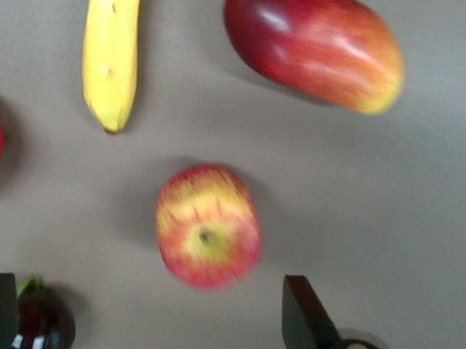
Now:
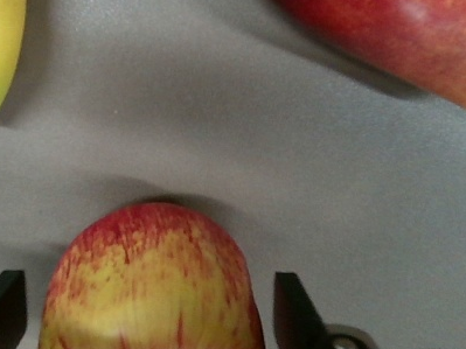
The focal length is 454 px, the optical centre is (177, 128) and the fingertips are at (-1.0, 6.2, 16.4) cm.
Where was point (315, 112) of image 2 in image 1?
[277, 115]
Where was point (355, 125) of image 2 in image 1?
[298, 120]
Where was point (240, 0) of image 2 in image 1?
[236, 63]
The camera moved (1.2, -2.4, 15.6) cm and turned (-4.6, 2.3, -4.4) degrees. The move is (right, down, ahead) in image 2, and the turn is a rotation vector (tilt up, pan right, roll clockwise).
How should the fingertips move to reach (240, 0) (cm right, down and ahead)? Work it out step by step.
Match in image 1: (236, 63)
Lens distortion: small
With the camera's turn undone = (236, 63) rotated by (4.6, -2.3, 4.4) degrees = (225, 30)
Parallax in y = 30 - 0 = 30 px
Pixels from centre = 30 - 128 = -98 px
Depth = (focal length * move down - pixels from centre * move ahead) / parallax = (454 * (-2.4) - (-98) * 15.6) / 30 = (-1089.6 - (-1528.8)) / 30 = 439.2 / 30 = 14.6 cm
Right of the camera = (x - centre x) * depth / focal length = (240 - 177) * 14.6 / 454 = 2.0 cm
Down from the camera = (y - centre y) * depth / focal length = (0 - 128) * 14.6 / 454 = -4.1 cm
From the fingertips = (right, down, depth) - fingertips = (2.0, -4.1, 14.6) - (-1.0, 6.2, 16.4) = (3.0, -10.3, -1.8) cm
Between the fingers? no
